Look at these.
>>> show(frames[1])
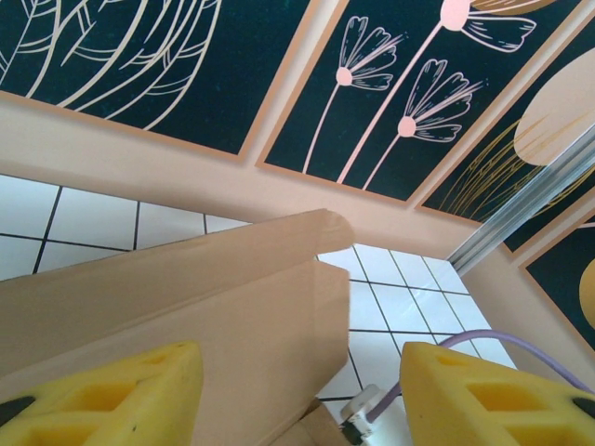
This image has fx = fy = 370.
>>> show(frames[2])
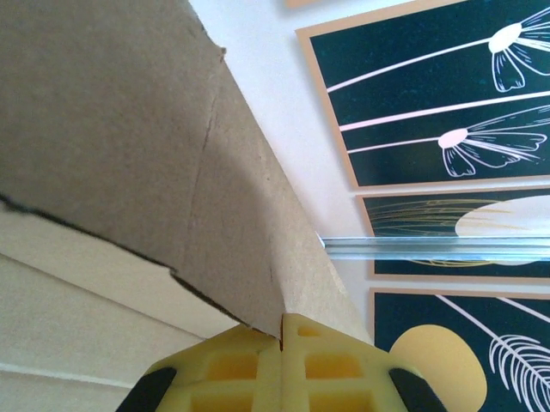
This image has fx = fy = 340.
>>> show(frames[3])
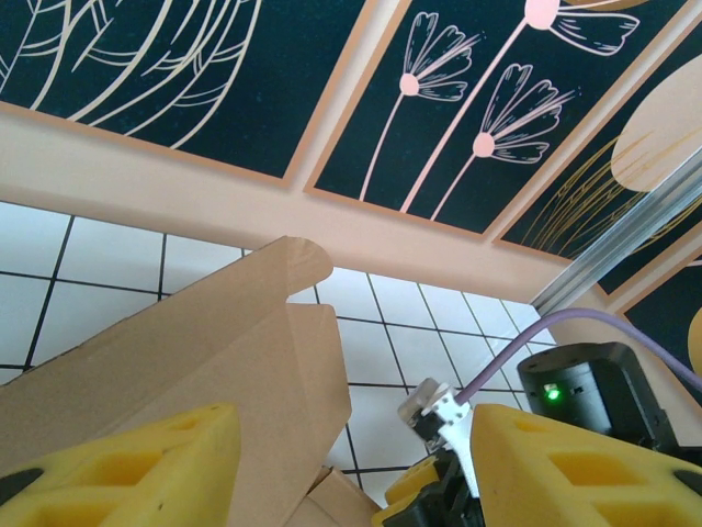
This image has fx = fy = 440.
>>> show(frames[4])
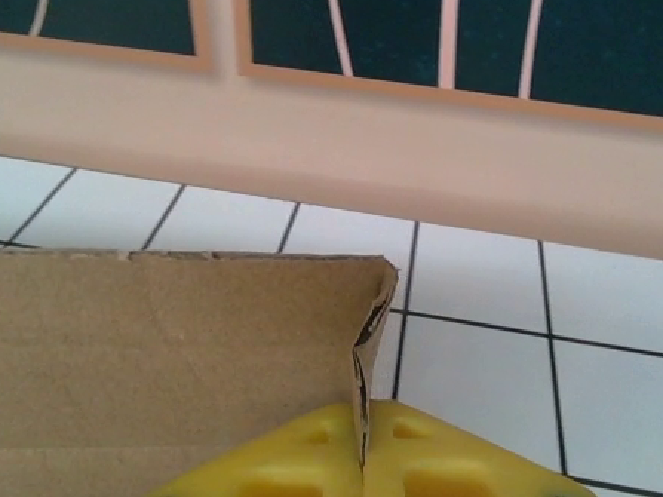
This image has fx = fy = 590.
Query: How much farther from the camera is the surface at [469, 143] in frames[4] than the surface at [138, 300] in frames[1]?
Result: 21.5 cm
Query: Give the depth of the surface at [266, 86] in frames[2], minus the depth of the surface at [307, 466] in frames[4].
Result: 30.7 cm
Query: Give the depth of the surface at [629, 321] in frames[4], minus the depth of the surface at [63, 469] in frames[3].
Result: 34.5 cm
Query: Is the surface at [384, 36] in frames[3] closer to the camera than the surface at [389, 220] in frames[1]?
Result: yes
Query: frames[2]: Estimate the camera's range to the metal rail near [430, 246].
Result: approx. 75.3 cm
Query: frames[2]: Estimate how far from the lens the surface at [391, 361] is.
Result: approx. 6.6 cm
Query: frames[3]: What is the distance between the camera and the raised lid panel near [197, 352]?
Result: approx. 24.2 cm
